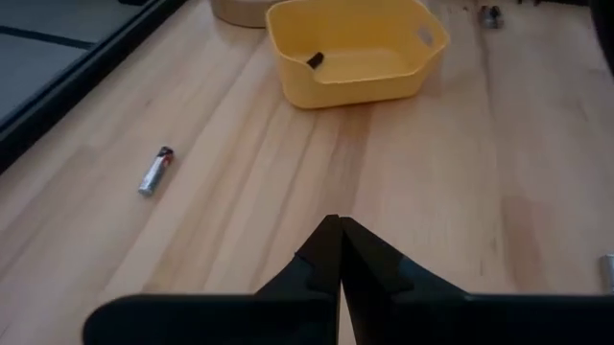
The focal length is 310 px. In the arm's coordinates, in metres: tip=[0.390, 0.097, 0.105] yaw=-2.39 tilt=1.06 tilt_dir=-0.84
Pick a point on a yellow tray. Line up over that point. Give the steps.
Yellow tray: pixel (355, 53)
Spot straight below the gripper: (321, 316)
Gap right in the picture ~ 0.044 m
Gap up in the picture ~ 0.271 m
Picture right, in the arm's axes = (cos(yaw), sin(yaw)) = (cos(-2.39), sin(-2.39)) = (-0.731, -0.683)
Picture up, in the arm's axes = (-sin(yaw), cos(yaw)) = (0.683, -0.731)
Move = gap right * picture right + gap up * picture up = 0.044 * (-0.731, -0.683) + 0.271 * (0.683, -0.731) = (0.153, -0.228) m
Target = tip + move = (0.390, 0.097) + (0.153, -0.228) = (0.543, -0.131) m
Length of the move = sqrt(0.153**2 + (-0.228)**2) = 0.275 m
Already lined up (within 0.02 m)? 0.275 >= 0.02, so no
